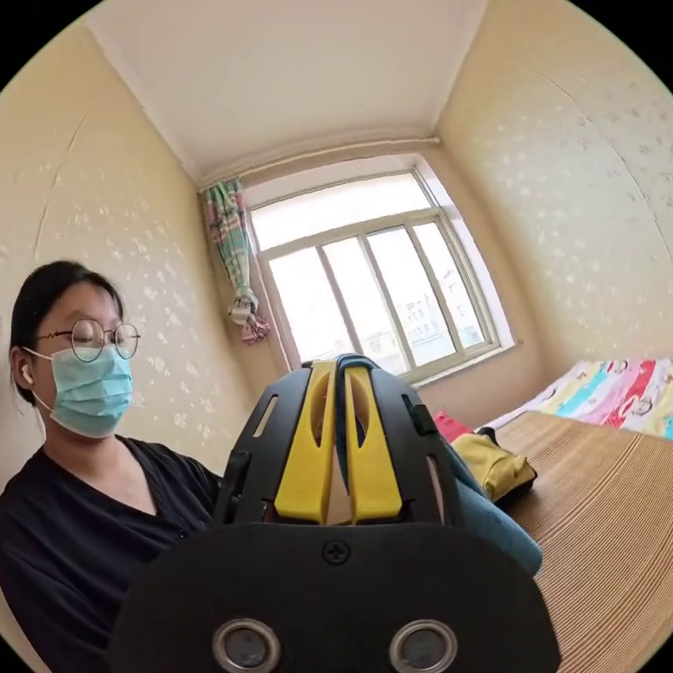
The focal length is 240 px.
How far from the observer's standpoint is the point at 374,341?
1947 mm

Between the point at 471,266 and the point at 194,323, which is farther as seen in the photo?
the point at 471,266

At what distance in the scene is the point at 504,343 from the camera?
185.9cm

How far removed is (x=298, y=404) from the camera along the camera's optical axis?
0.09 meters

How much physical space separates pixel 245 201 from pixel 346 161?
3.288 feet

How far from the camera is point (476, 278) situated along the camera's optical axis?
202.9 centimetres

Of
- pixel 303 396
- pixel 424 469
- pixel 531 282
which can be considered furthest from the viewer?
pixel 531 282

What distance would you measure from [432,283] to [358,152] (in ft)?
4.78

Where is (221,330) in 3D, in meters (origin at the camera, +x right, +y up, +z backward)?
(-0.774, 0.055, -1.527)

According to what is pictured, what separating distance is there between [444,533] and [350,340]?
1894 mm

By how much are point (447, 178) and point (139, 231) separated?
2583 millimetres

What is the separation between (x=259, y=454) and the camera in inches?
2.68

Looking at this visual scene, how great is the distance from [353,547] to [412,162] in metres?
3.01

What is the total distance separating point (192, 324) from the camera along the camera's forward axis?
1.16 metres

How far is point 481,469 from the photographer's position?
610mm

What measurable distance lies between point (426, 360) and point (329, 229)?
143.6 cm

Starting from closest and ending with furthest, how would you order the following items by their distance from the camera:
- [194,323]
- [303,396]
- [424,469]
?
[424,469]
[303,396]
[194,323]

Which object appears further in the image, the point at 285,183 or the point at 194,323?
the point at 285,183

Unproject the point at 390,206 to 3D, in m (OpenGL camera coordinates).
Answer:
(0.532, 1.302, -2.200)

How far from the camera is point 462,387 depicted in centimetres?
167.3

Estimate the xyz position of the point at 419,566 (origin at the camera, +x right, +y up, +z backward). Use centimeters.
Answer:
(1.8, -4.8, -3.4)

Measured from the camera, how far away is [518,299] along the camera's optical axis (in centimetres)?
182.9

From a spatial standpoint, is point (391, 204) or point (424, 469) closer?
point (424, 469)
